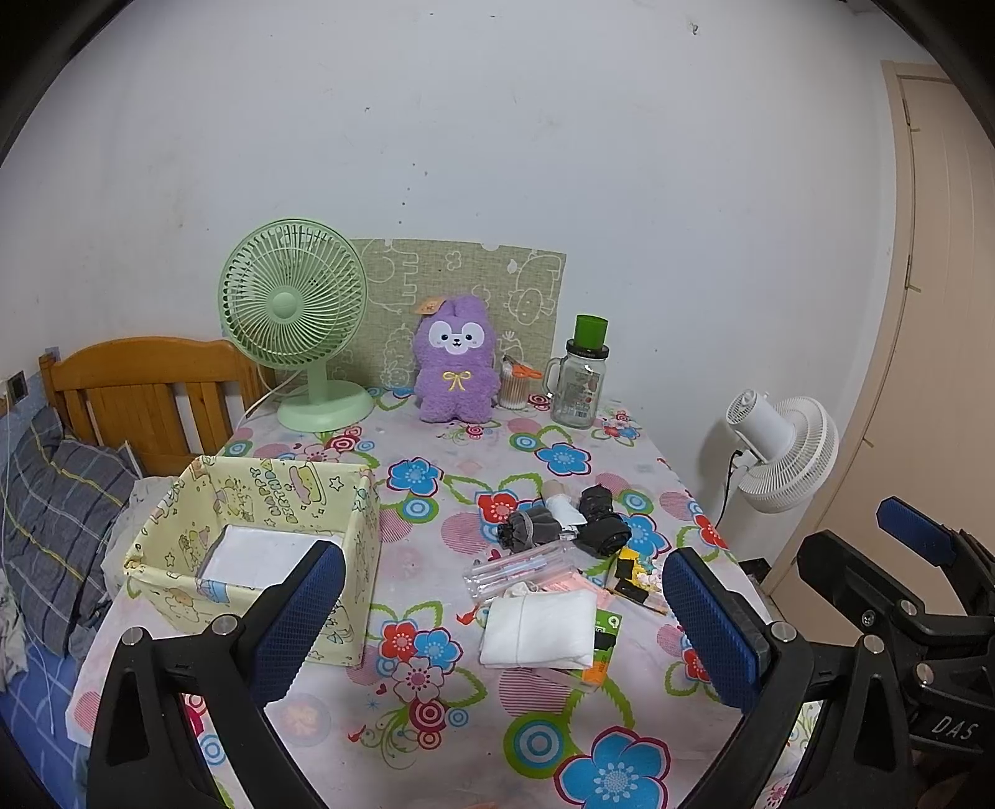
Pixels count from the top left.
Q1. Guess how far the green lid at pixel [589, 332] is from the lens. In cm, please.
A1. 57.7 cm

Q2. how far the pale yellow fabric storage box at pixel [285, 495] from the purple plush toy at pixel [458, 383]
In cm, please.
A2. 33.4 cm

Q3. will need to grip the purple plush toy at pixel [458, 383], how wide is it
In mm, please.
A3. 121 mm

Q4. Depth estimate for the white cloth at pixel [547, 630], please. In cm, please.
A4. 25.9 cm

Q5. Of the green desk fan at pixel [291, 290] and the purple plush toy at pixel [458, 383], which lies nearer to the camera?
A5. the green desk fan

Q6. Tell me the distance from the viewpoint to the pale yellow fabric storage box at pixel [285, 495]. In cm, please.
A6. 32.3 cm

